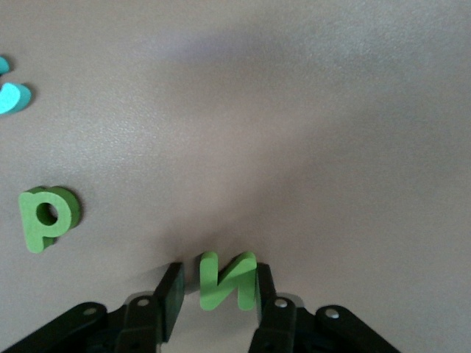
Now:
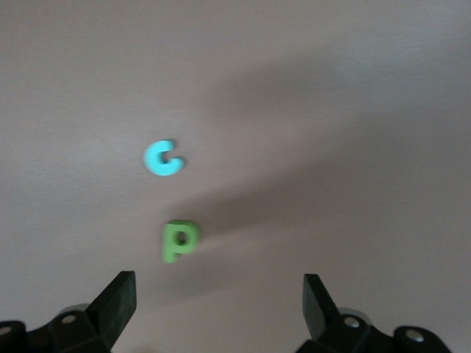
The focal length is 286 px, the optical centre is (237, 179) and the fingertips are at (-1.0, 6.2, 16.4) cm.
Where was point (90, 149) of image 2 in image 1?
out of view
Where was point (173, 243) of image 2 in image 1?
[39, 221]
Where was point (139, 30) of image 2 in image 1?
out of view
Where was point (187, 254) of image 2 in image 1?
[59, 237]
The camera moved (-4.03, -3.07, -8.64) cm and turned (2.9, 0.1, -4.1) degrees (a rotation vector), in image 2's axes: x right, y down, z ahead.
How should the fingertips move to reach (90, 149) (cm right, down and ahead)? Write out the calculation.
In image 1: out of view, so can't triangulate
Depth: about 21.9 cm
Right of the camera = (x - centre x) * depth / focal length = (90 - 237) * 21.9 / 286 = -11.3 cm
Down from the camera = (y - centre y) * depth / focal length = (149 - 179) * 21.9 / 286 = -2.3 cm
From the fingertips = (right, down, depth) - fingertips = (-11.3, -2.3, 21.9) - (-1.0, 6.2, 16.4) = (-10.3, -8.5, 5.5) cm
Between the fingers? no
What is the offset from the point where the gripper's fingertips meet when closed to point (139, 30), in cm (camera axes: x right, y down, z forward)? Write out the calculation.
In image 1: out of view, so can't triangulate
Depth: about 20.3 cm
Right of the camera: about -7.1 cm
Down from the camera: about -10.7 cm
From the fingertips = (right, down, depth) - fingertips = (-7.1, -10.7, 20.3) - (-1.0, 6.2, 16.4) = (-6.1, -16.9, 3.9) cm
Between the fingers? no
